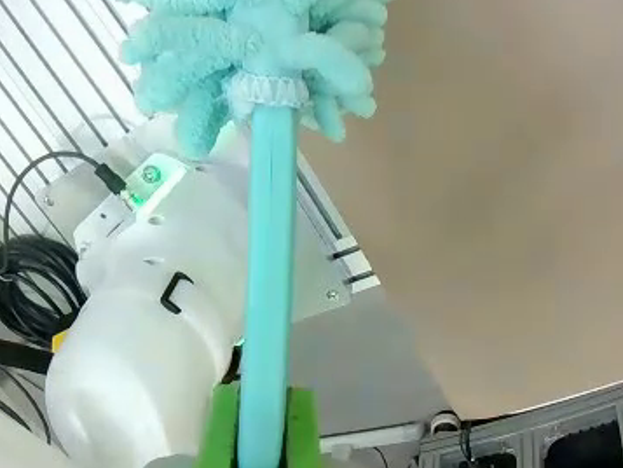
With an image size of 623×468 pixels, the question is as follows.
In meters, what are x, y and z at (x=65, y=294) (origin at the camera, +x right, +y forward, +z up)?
(-0.264, 0.643, -0.066)

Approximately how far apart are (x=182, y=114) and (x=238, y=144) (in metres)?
0.377

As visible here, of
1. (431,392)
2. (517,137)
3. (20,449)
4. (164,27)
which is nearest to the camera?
(164,27)

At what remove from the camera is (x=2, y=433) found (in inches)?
11.37

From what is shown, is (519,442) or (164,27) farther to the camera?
(519,442)

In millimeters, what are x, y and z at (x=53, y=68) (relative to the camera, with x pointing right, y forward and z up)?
(-228, 519, 150)

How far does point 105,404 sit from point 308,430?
0.256 m

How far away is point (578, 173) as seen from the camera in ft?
1.119

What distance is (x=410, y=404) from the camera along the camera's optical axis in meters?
1.806

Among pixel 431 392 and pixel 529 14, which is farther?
pixel 431 392

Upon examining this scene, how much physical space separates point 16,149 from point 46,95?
0.249ft

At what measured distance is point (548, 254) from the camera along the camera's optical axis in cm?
37.2

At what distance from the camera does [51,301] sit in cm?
65.7

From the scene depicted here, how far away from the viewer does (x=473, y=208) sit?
1.201ft

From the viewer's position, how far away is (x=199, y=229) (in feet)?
1.552

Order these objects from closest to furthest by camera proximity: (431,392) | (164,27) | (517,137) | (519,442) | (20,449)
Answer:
(164,27) → (20,449) → (517,137) → (519,442) → (431,392)

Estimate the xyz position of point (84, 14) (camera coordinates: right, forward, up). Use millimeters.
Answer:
(-188, 488, 187)

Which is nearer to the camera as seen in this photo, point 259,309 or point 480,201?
point 259,309

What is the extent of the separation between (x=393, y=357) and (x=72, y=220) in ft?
4.334

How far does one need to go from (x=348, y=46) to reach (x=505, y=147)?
0.220 meters

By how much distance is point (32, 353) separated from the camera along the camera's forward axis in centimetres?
43.6

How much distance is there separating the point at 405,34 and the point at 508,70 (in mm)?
58

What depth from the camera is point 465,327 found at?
0.416m
